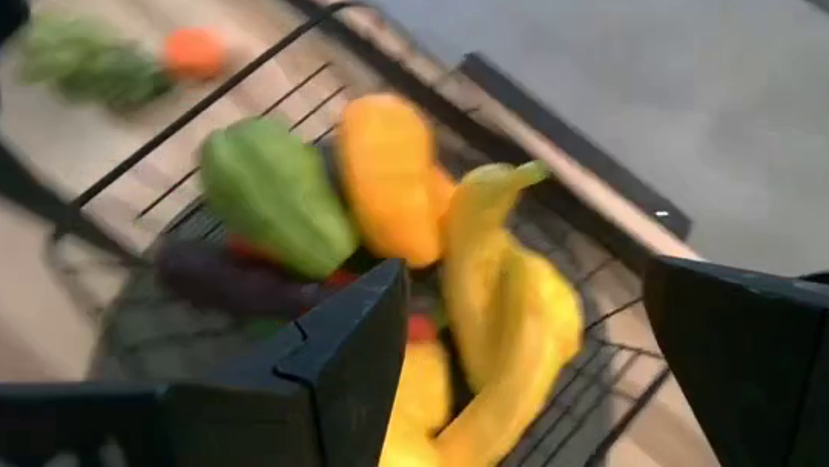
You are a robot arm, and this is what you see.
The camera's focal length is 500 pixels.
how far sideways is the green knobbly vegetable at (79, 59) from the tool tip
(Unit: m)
About 0.314 meters to the left, I think.
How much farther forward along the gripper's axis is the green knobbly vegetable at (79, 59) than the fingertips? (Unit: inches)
I'd say 11.2 inches.
